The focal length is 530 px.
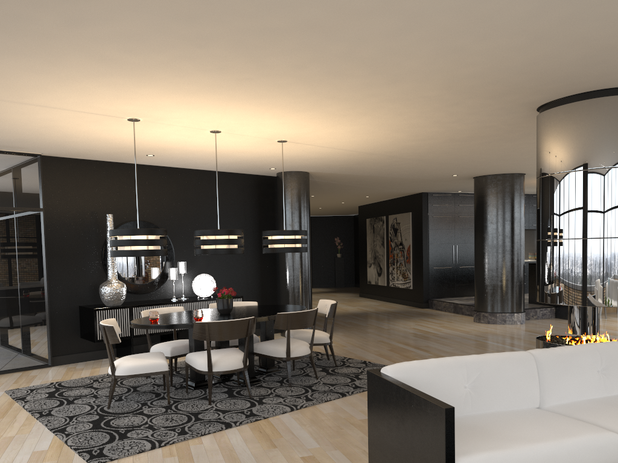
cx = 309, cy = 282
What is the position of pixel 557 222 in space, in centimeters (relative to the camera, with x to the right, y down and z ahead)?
(225, -54, 481)

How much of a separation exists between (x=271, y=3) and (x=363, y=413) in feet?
10.8

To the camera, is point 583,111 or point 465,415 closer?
point 465,415

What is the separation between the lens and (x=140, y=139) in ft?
19.8

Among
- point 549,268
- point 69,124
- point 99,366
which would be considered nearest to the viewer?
point 549,268

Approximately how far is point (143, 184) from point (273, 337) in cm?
322

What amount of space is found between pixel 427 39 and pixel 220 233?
9.59 feet

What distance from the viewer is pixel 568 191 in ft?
15.4

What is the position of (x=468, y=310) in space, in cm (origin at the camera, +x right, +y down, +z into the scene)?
(333, 59, 1115)

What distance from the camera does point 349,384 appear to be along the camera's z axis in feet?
18.4

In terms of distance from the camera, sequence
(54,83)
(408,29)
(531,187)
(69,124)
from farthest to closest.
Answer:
1. (531,187)
2. (69,124)
3. (54,83)
4. (408,29)

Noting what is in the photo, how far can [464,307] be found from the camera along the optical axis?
36.9 ft

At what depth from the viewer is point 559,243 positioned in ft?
15.8

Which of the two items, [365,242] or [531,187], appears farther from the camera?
[365,242]

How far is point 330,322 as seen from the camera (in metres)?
10.5

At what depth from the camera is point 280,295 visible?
8976 mm

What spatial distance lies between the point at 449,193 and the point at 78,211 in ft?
28.1

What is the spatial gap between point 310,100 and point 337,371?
10.1 ft

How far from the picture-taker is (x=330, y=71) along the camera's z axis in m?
3.88

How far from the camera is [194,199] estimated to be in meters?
8.23

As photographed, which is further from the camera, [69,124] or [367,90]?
[69,124]

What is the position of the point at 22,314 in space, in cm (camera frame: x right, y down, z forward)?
(-361, 40, 672)

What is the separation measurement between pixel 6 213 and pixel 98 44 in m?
4.14
